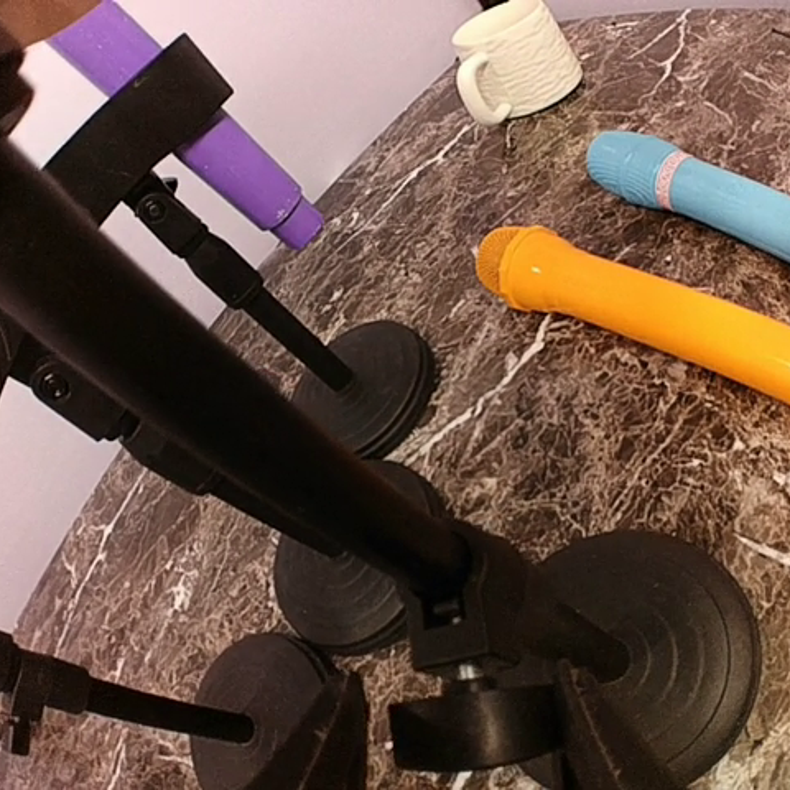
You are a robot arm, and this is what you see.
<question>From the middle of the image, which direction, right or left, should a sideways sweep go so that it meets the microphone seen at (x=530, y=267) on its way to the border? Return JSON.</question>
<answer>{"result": "right"}</answer>
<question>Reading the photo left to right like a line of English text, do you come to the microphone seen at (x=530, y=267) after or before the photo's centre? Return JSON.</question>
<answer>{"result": "after"}</answer>
